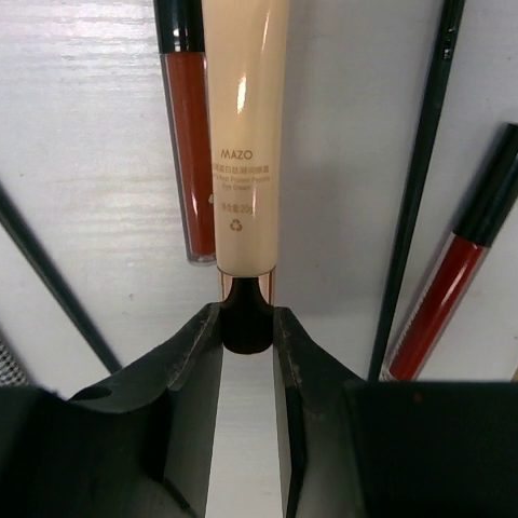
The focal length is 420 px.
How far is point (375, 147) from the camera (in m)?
0.136
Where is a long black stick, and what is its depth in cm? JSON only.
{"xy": [10, 221], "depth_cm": 14.4}
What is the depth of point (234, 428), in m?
0.192
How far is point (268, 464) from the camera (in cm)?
20.2
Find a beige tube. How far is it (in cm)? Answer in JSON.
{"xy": [247, 140], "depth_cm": 10.7}
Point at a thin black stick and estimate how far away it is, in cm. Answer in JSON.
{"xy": [420, 173], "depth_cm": 13.8}
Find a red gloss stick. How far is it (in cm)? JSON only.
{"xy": [188, 151], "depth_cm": 12.8}
